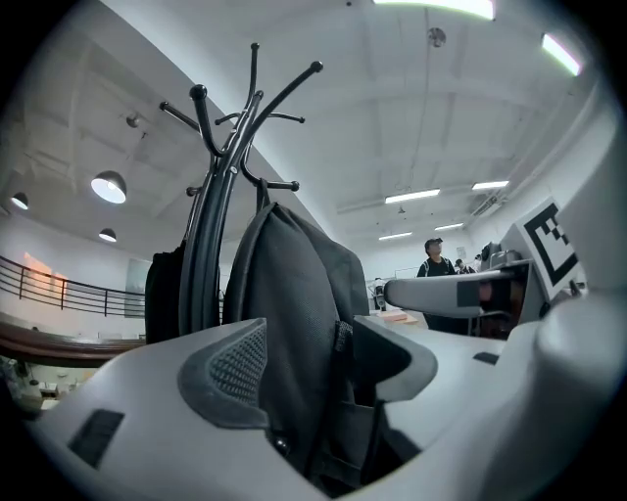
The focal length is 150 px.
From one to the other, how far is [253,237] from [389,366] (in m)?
0.181

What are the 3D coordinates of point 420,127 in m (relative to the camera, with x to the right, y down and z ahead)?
(1.862, -2.068, 1.752)

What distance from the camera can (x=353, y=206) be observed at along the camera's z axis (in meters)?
3.877

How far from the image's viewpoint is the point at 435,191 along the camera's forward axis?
7.706 feet

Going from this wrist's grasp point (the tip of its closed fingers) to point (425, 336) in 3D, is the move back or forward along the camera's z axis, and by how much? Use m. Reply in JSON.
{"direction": "back", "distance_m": 0.044}

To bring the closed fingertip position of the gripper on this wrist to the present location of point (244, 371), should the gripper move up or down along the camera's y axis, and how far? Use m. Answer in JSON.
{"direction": "down", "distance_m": 0.022}

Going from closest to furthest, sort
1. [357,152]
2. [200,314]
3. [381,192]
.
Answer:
[200,314], [357,152], [381,192]

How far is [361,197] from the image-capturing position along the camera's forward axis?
3611 millimetres

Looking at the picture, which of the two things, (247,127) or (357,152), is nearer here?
(247,127)

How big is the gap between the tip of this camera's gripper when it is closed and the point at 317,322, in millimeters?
12

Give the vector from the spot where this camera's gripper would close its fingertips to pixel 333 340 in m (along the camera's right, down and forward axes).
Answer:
(0.011, 0.025, 0.004)

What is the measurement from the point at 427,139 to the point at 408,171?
2.838 feet

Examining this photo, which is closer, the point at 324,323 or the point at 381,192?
the point at 324,323

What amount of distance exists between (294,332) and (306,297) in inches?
1.25

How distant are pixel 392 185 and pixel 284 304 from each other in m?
3.986

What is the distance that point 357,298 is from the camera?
179 mm

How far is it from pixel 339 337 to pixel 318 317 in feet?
0.084

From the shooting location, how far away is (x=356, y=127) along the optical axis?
1921mm

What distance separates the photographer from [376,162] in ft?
8.490

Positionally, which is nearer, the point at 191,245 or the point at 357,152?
the point at 191,245

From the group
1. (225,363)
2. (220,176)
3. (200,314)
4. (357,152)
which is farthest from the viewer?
(357,152)

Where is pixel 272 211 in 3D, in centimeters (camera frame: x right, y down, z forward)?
(-5.4, -5.1, 19.9)

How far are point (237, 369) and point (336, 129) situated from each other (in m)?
2.764

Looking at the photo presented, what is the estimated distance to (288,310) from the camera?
0.125 metres

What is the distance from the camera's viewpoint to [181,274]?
0.469 ft

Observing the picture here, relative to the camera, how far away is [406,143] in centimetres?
210.1

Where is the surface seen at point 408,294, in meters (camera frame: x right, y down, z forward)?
(0.081, 0.039, 0.108)
